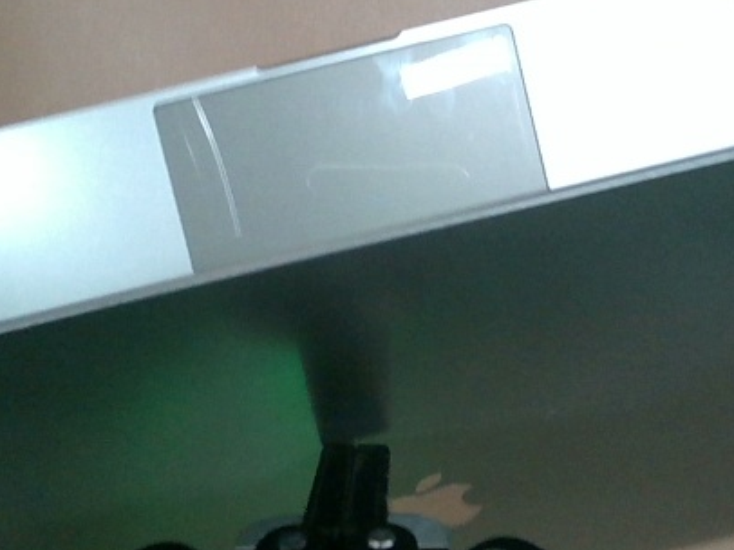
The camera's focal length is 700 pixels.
[request] Is the surface at <423, 523> out past 0.2m from the camera?
[reply] No.
[request] Work out which of the surface at <136, 483> and the surface at <302, 82> is closer to the camera.
[reply] surface at <136, 483>
[request] What is the distance between the camera and the surface at <724, 411>? (Unit: metres)
[reply] 0.188
[request] depth of the surface at <438, 109>
(Unit: metres)
[reply] 0.253
[request] Estimate the camera's range to the surface at <270, 8>. (Unit: metres)
[reply] 0.258
[request] Please estimate how far the surface at <724, 411> lies from the surface at <270, 8>. (Unit: metres)
[reply] 0.204
[request] Estimate how far from the lens the surface at <263, 31> is. (Unit: metres)
[reply] 0.259
[request] For the log: distance between the surface at <423, 523> and the surface at <302, 82>? (Unit: metres)
[reply] 0.171
